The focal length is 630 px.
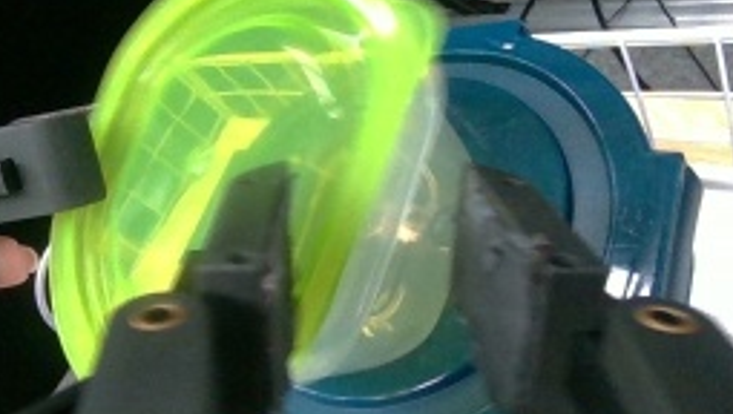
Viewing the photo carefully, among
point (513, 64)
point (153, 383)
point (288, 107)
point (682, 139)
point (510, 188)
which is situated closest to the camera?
point (153, 383)

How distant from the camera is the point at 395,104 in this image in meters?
0.114

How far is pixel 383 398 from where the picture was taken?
0.163 metres

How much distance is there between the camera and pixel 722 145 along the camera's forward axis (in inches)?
17.21

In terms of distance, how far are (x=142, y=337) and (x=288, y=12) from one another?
9.2cm

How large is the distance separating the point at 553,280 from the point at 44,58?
4.006 ft

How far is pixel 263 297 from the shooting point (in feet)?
0.248

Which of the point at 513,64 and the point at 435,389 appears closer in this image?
the point at 435,389

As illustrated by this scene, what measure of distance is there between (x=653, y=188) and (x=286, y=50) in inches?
3.86

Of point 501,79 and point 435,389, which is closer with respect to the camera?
point 435,389

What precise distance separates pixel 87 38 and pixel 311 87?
1195mm

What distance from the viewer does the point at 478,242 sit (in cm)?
9.3

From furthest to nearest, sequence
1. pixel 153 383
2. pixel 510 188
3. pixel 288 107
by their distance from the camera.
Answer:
pixel 288 107
pixel 510 188
pixel 153 383

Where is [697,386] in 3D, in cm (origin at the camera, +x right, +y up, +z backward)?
(3.1, -1.7, -6.2)

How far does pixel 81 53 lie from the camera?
3.782 ft

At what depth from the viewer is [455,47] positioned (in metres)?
0.215

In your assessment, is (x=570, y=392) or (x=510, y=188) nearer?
(x=570, y=392)

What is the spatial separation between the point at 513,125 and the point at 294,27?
83 mm

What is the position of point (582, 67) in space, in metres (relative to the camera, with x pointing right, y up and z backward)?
(0.063, 0.041, -0.190)

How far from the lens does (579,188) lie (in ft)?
0.560

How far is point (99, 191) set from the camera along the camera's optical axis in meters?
0.160

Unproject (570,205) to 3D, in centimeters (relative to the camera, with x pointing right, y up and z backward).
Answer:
(5.4, 0.1, -17.1)

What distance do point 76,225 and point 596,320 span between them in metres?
0.153
